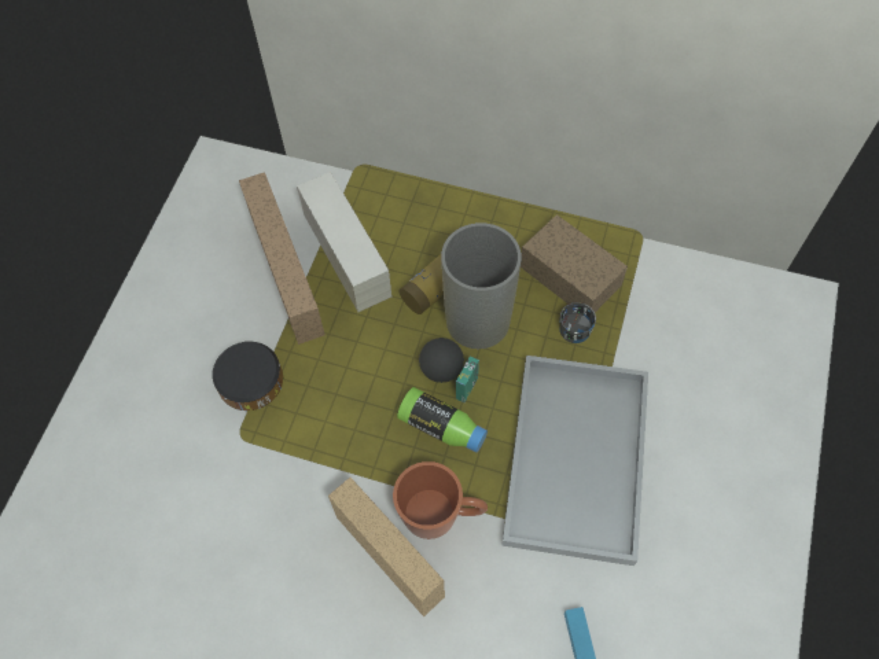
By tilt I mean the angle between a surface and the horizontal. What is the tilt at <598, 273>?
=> 0°.
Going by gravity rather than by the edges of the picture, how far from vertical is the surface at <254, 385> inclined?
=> 90°.
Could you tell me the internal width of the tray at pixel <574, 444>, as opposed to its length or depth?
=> 142 mm.
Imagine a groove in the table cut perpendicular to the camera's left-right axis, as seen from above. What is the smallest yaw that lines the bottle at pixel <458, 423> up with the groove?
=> 60°.
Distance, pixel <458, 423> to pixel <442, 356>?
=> 87 mm.
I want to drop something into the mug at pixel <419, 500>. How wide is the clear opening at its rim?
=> 70 mm.
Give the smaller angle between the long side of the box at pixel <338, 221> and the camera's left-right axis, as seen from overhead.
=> 62°.
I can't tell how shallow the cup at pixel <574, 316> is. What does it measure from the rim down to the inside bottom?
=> 25 mm.
